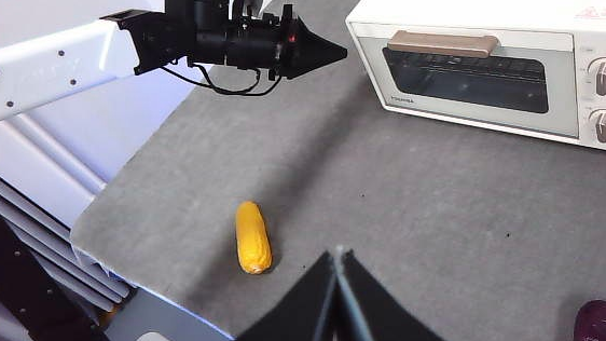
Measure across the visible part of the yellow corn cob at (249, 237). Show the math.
Physical span ≈ 4.3 cm
Endpoints: (237, 239), (267, 235)
Span in pixels = √((267 − 237)² + (239 − 235)²) = 30 px
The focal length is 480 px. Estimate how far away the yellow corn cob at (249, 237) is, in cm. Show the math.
Depth = focal length × physical span / span in pixels = 480 × 4.3 / 30 = 68.8 cm
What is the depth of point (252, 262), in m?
0.68
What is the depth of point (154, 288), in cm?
76.1
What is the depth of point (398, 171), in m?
0.73
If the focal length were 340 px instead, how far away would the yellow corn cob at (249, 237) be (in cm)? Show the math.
Depth = focal length × physical span / span in pixels = 340 × 4.3 / 30 = 48.7 cm
